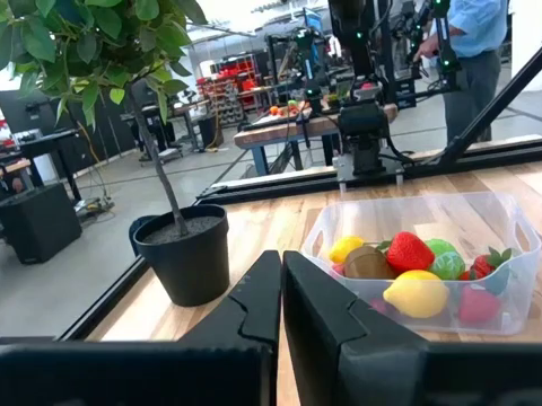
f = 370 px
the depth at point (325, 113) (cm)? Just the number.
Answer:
173.7
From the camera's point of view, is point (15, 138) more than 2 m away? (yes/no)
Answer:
yes
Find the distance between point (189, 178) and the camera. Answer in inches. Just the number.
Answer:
158.9
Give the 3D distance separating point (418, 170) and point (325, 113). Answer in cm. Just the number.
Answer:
109.8
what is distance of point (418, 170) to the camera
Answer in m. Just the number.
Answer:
0.700
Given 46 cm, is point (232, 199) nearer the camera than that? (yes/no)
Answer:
no
